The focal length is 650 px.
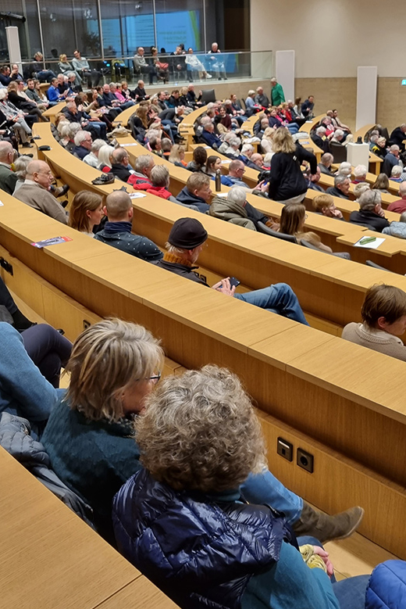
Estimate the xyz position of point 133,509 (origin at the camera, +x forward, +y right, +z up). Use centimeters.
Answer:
(145, -15, -45)

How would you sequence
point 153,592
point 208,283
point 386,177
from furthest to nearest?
point 386,177 → point 208,283 → point 153,592

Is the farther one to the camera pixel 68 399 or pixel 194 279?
pixel 194 279

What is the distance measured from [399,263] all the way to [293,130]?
11881mm

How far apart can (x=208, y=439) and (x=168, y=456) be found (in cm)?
10

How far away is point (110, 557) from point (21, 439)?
591 millimetres

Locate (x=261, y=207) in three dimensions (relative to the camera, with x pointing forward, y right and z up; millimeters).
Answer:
(6148, 561, 922)

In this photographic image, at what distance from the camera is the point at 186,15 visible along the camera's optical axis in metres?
21.9

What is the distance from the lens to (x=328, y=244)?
19.5 ft

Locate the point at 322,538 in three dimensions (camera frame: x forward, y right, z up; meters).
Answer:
(2.06, 0.38, -0.73)

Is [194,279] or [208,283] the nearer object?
[194,279]

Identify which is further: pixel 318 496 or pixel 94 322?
pixel 94 322

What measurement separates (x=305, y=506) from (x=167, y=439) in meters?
0.81

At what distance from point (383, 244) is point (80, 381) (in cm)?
333

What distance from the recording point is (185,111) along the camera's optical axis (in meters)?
16.0

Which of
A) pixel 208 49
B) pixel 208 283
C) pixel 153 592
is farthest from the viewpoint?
pixel 208 49

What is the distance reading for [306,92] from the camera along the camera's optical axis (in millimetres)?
23267

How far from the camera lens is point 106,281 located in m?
3.32

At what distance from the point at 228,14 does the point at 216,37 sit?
848 mm

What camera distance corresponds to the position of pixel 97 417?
1856 millimetres

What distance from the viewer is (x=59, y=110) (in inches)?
523

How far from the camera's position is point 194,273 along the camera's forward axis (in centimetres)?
378

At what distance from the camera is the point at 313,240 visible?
493 cm
